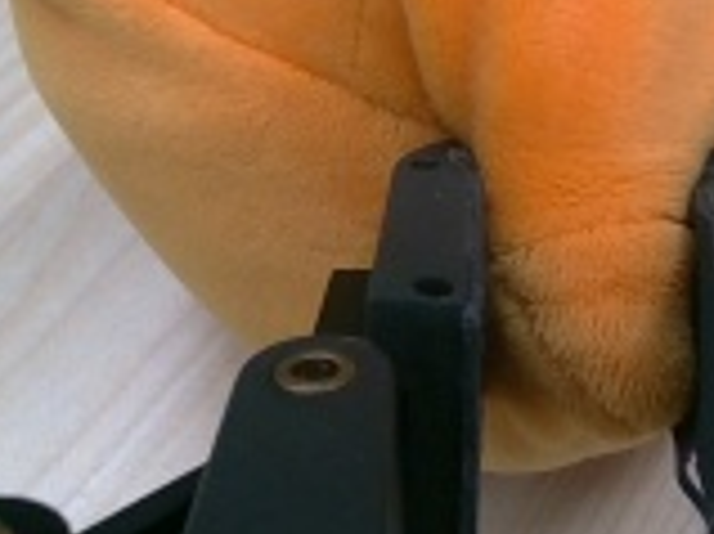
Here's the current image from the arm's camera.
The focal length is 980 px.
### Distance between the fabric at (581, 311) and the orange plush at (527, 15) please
They're about 0.027 meters apart.

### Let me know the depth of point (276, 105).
Roughly 0.102 meters from the viewpoint.

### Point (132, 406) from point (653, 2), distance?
They're about 0.121 meters apart.

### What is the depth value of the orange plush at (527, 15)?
Somewhere near 0.084 meters.

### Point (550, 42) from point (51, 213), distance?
0.138 meters

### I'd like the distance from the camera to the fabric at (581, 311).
Approximately 0.088 meters.

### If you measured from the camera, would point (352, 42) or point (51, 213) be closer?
Point (352, 42) is nearer.

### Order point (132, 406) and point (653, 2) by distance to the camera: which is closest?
That would be point (653, 2).

